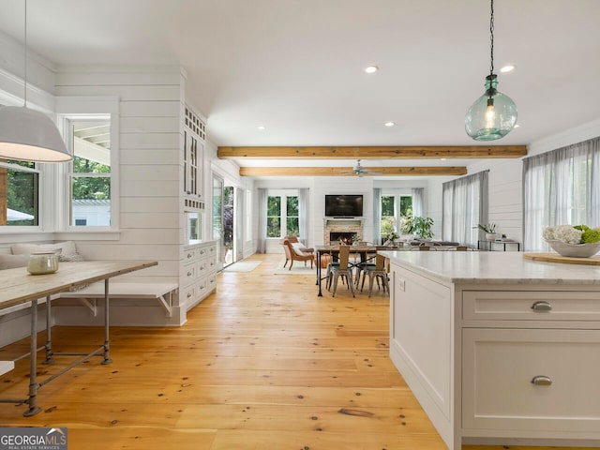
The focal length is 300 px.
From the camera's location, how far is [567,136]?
526 cm

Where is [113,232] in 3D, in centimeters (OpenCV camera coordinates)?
(-204, 8, 329)

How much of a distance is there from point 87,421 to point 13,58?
324 centimetres

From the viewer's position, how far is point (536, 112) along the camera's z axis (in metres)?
4.45

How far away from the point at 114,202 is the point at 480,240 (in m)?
8.13

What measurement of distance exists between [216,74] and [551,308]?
3.62 metres

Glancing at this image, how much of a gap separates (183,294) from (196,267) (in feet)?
1.89

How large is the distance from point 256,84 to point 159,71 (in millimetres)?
1072

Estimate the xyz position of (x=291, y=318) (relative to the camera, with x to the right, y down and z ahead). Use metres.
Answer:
(-0.11, 1.12, 3.61)

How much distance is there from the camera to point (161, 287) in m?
3.15

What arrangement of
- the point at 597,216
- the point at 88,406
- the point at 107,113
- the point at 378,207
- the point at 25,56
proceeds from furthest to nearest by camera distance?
the point at 378,207 > the point at 597,216 > the point at 107,113 > the point at 25,56 > the point at 88,406

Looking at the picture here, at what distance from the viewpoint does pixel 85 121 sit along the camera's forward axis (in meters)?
3.38

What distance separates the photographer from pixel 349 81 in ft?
11.6

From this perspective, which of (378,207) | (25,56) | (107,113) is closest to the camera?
(25,56)

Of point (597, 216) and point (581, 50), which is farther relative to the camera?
point (597, 216)

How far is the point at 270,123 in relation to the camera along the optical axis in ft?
16.5

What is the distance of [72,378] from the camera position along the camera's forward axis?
7.27ft

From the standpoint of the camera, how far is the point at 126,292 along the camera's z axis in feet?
9.80

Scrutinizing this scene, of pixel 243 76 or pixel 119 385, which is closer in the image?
pixel 119 385

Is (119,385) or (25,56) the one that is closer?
(119,385)

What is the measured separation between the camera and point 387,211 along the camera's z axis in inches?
436

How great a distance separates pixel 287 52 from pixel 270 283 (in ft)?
12.9

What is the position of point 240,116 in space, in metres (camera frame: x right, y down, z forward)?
(-0.94, -1.71, 4.73)
